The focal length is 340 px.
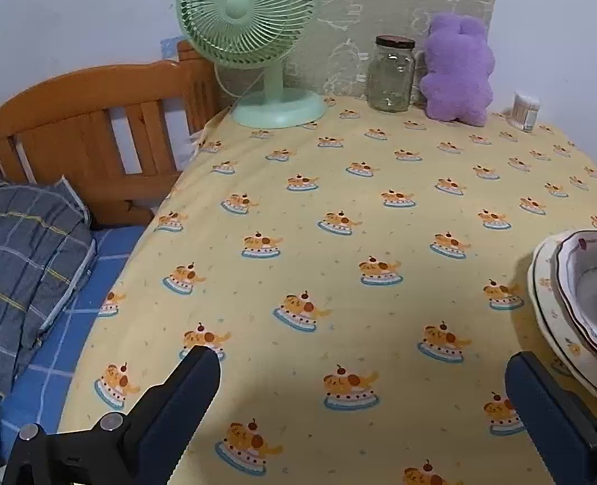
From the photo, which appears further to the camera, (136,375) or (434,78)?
(434,78)

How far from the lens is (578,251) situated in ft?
0.787

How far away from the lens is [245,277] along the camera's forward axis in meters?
0.306

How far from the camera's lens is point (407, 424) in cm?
19.7

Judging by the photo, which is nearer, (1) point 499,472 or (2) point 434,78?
(1) point 499,472

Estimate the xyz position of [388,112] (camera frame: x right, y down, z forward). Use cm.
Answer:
(16.0, -24.4, 59.3)

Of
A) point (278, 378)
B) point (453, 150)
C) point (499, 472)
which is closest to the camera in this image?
point (499, 472)

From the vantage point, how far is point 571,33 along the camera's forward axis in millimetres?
468

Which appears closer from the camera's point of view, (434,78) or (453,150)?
(453,150)

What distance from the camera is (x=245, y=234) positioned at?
35.0 centimetres

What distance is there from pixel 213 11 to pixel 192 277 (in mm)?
362

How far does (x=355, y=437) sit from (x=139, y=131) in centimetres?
79.4

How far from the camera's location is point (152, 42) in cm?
61.4

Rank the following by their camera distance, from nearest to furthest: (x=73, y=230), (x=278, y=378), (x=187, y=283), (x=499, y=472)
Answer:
(x=499, y=472) < (x=278, y=378) < (x=187, y=283) < (x=73, y=230)

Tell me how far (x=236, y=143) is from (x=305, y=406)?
0.403 meters

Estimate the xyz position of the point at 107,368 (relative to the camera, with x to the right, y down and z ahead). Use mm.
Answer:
(-161, 99, 237)

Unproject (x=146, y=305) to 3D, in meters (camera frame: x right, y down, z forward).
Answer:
(-0.139, 0.055, 0.285)

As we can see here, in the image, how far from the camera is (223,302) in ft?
0.936

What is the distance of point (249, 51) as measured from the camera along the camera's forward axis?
0.442 m

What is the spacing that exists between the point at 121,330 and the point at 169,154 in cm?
61.5

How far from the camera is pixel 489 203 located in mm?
375

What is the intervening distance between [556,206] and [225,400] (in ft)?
1.501

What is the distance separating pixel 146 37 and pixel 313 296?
689 mm
